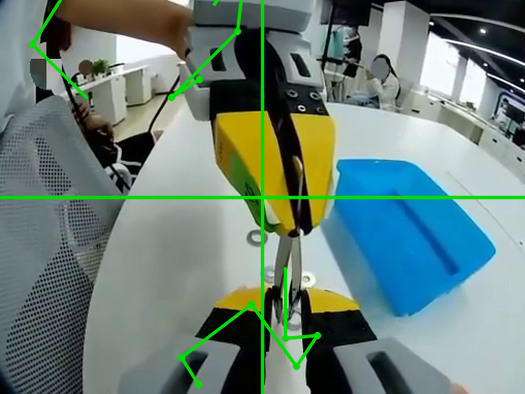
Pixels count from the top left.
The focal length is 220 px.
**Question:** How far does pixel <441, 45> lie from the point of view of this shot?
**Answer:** The image puts pixel <441, 45> at a depth of 2710 mm.

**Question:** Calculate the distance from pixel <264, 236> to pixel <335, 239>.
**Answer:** The actual distance between pixel <264, 236> and pixel <335, 239> is close to 69 mm.

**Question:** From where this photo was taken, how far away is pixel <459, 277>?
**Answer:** Relative to the camera, pixel <459, 277> sits at a depth of 99 mm.

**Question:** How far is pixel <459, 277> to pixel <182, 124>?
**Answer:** The 3D distance between pixel <459, 277> and pixel <182, 124> comes to 504 mm.

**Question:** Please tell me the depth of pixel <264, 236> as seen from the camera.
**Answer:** From the viewpoint of this photo, pixel <264, 236> is 202 mm away.

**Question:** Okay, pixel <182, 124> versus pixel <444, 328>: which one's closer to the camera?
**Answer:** In the comparison between pixel <182, 124> and pixel <444, 328>, the closer to the camera is pixel <444, 328>.

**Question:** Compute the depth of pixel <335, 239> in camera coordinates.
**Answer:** Pixel <335, 239> is at a depth of 202 mm.

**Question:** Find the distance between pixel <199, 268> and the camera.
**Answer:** Along the camera's viewing axis, pixel <199, 268> is 170 mm out.

